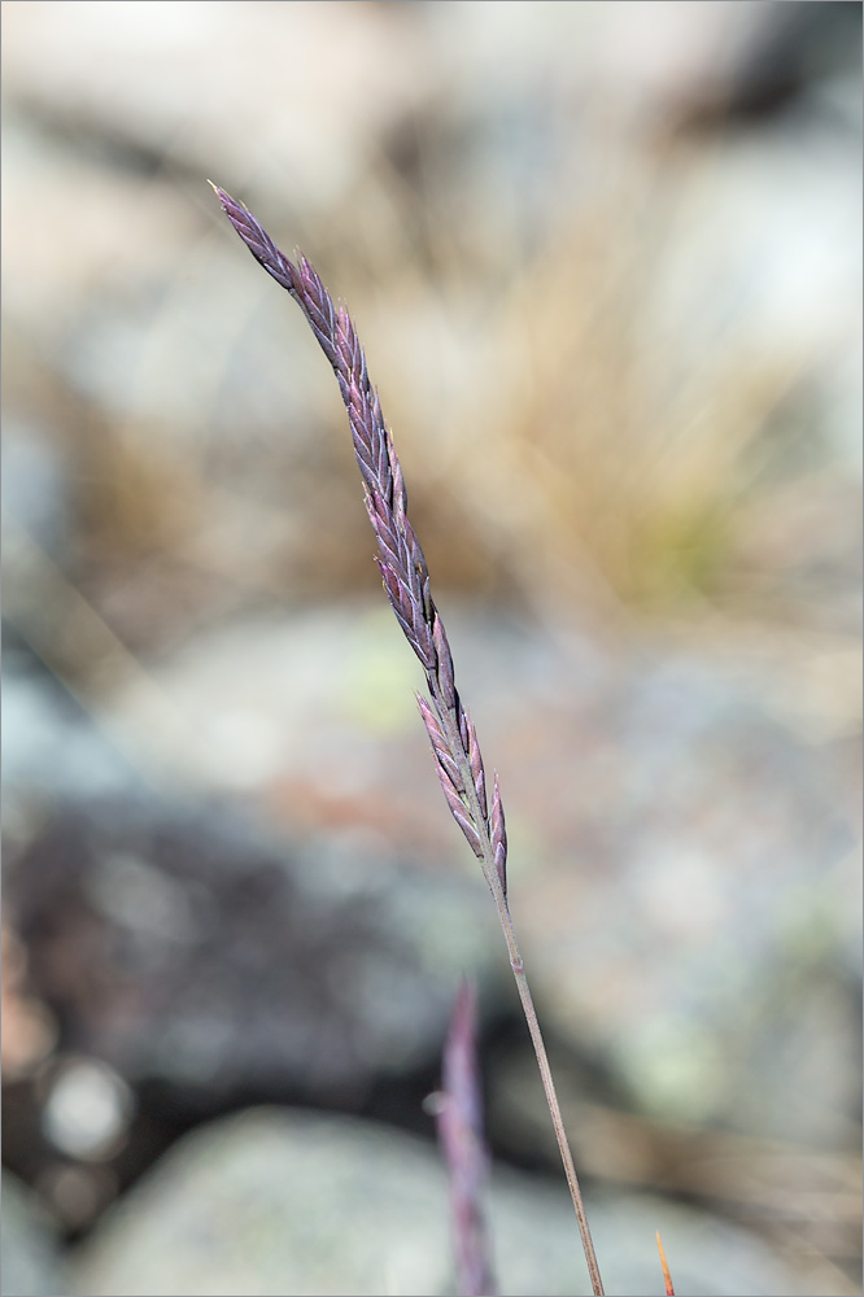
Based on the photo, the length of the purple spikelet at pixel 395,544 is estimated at 60 millimetres.
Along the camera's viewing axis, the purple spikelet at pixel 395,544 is 105 millimetres out.
